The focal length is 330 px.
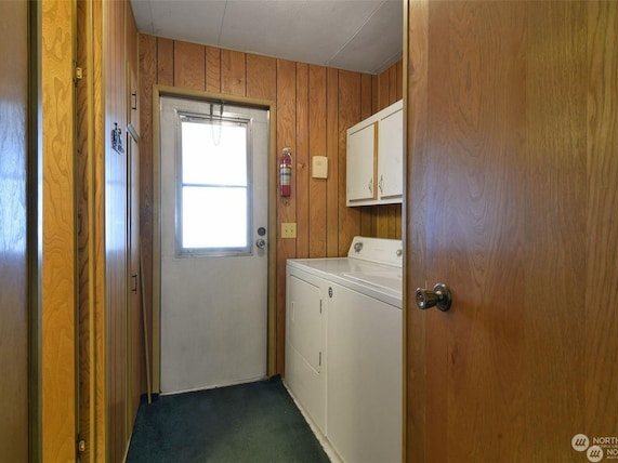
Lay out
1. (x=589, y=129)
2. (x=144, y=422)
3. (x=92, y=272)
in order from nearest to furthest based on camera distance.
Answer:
(x=589, y=129) < (x=92, y=272) < (x=144, y=422)

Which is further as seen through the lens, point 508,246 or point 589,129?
point 508,246

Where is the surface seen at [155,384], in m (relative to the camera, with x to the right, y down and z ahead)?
(-1.05, 1.05, 2.25)

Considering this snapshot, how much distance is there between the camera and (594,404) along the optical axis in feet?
1.67

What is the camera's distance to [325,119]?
2.61m

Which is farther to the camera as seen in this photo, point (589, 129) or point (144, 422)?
point (144, 422)

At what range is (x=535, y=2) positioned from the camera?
1.96 feet

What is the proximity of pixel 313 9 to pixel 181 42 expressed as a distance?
0.97 m

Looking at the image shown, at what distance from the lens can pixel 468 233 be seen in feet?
2.47

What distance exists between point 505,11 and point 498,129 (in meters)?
0.23

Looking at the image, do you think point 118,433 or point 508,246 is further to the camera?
point 118,433

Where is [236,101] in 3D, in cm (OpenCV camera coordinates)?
(-53, -94, 238)

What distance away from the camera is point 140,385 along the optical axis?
7.16 ft

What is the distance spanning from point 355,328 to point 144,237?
5.04 ft

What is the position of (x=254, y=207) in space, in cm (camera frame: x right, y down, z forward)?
(-41, -18, 247)

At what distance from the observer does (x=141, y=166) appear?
7.18 feet

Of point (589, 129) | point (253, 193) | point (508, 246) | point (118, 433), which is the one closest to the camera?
point (589, 129)

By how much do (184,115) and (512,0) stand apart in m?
2.14

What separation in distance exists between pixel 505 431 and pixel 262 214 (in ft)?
6.75

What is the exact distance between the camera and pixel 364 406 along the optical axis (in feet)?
4.71

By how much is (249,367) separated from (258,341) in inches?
7.9

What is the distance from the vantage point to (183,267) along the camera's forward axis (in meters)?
2.32

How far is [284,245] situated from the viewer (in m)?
2.51
